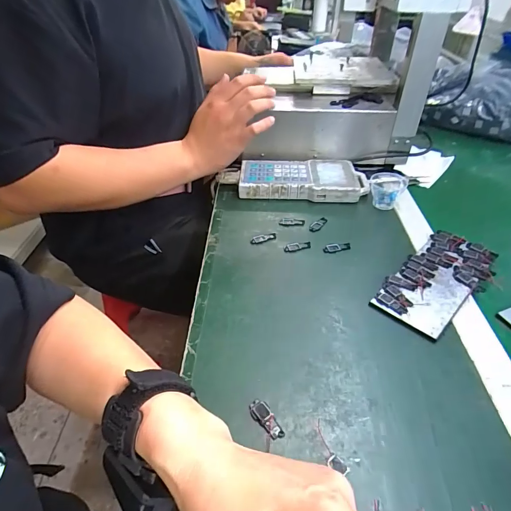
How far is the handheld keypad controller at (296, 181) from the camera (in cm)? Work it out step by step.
Endpoints: (238, 181), (369, 181)
Actual span ≈ 23.3 cm
Span in the image = 369 − 238 = 131 px
Focal length ≈ 350 px
Depth = focal length × actual span / span in the image = 350 × 23.3 / 131 = 62.3 cm
